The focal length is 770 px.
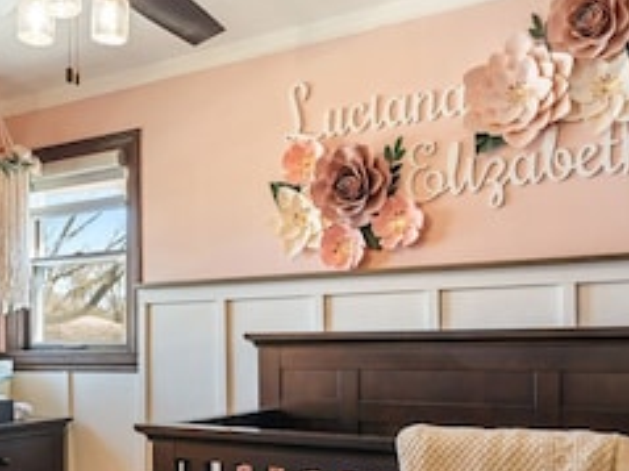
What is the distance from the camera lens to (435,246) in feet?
9.31

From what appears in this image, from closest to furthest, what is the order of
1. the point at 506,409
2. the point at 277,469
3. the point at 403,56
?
1. the point at 277,469
2. the point at 506,409
3. the point at 403,56

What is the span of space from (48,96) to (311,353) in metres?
1.92

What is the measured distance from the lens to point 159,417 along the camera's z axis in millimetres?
3232

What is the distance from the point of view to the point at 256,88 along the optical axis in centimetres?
324

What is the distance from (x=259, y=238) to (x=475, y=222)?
0.87 m

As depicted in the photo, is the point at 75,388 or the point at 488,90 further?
the point at 75,388

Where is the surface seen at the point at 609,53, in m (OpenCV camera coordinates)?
(0.91, -0.55, 2.63)

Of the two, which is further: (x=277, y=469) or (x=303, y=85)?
(x=303, y=85)

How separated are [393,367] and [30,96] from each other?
7.58ft

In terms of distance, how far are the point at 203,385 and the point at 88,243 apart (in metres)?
0.97

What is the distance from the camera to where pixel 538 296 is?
8.62ft

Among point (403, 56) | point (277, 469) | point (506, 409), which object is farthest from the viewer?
point (403, 56)

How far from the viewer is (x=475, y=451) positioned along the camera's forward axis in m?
1.82

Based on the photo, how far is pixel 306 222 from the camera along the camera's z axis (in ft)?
10.0

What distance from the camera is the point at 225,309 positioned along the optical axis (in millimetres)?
3158

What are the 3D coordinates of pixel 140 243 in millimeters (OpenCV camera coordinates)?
(-792, 44, 3414)

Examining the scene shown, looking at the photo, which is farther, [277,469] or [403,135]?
[403,135]

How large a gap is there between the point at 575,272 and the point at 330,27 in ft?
4.30

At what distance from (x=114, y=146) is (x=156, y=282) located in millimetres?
691

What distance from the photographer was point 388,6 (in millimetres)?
3002

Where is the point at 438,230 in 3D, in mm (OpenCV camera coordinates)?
(428, -3, 2841)

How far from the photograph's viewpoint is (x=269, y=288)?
10.1 ft
